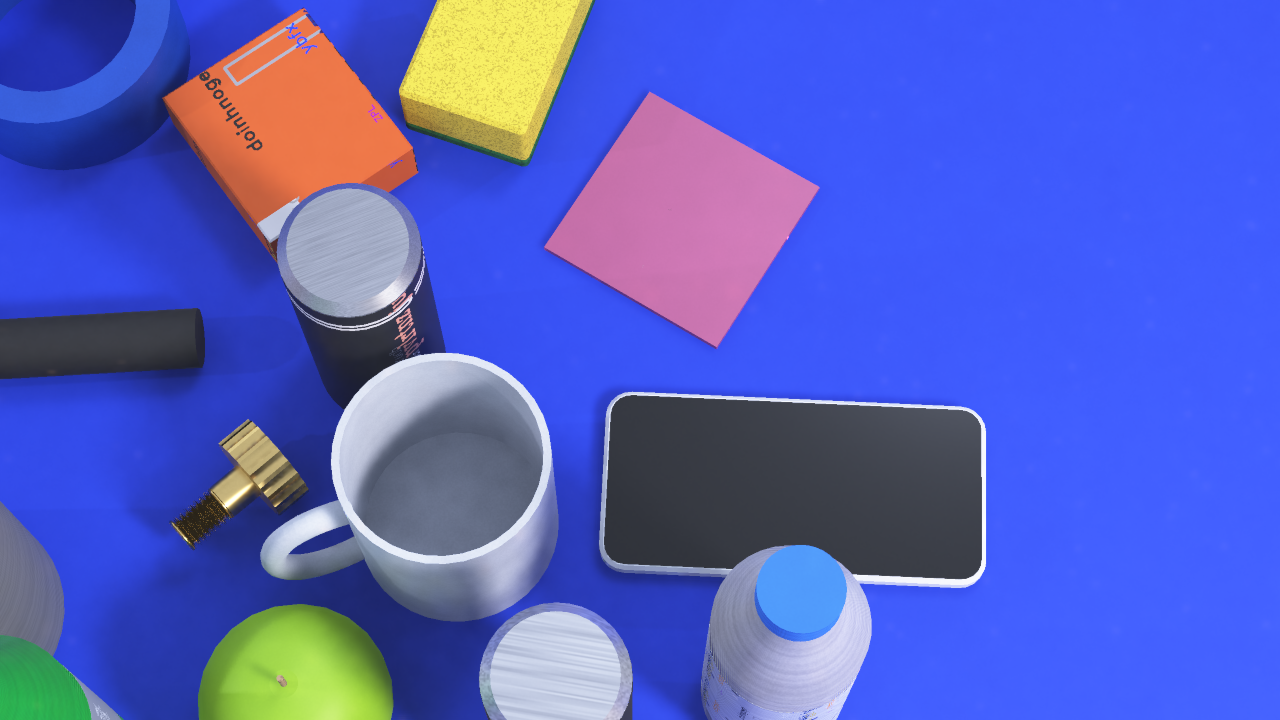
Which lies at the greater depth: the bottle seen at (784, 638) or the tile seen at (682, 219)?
The tile.
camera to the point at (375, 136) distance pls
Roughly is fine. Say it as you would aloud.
Ninety-nine centimetres.
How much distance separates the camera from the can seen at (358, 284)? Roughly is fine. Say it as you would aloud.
Eighty-five centimetres.
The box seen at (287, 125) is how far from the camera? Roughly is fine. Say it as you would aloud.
Ninety-nine centimetres.
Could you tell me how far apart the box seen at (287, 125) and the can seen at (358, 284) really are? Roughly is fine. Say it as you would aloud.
Sixteen centimetres.
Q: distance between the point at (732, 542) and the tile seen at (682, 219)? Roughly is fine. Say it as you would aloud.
Fifteen centimetres.
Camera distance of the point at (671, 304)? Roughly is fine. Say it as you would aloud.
Ninety-nine centimetres.
